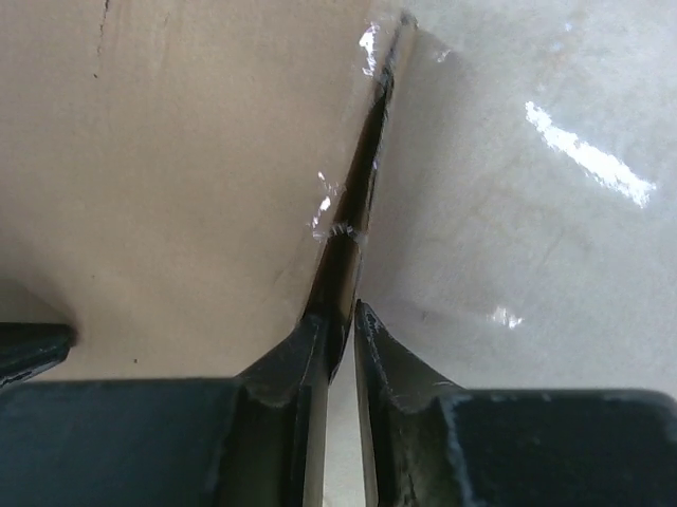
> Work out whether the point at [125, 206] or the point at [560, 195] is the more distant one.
The point at [125, 206].
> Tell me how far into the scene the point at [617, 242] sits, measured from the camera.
4.9 inches.
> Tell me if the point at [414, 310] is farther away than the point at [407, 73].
Yes.
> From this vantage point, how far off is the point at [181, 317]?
6.9 inches.
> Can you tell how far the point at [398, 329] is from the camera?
6.1 inches.
